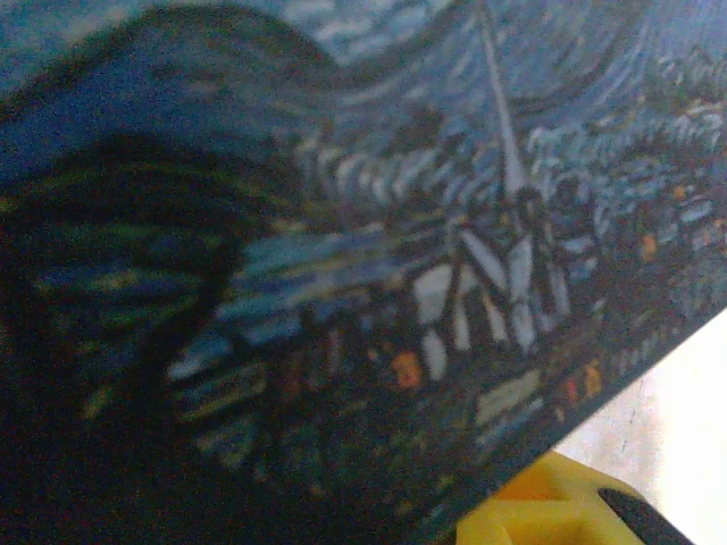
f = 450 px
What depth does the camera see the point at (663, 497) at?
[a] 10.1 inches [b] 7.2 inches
[a] 10.1 inches
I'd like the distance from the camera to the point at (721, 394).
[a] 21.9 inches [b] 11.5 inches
[b] 11.5 inches
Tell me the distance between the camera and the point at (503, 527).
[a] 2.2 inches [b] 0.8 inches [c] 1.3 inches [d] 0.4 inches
[a] 2.2 inches
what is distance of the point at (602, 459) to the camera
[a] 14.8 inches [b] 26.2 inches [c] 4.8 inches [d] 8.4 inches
[d] 8.4 inches
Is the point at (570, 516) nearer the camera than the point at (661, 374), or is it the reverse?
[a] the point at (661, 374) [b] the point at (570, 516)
[b] the point at (570, 516)
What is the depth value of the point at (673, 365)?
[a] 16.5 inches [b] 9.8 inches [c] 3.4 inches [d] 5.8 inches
[b] 9.8 inches
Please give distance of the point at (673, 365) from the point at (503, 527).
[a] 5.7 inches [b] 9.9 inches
[b] 9.9 inches
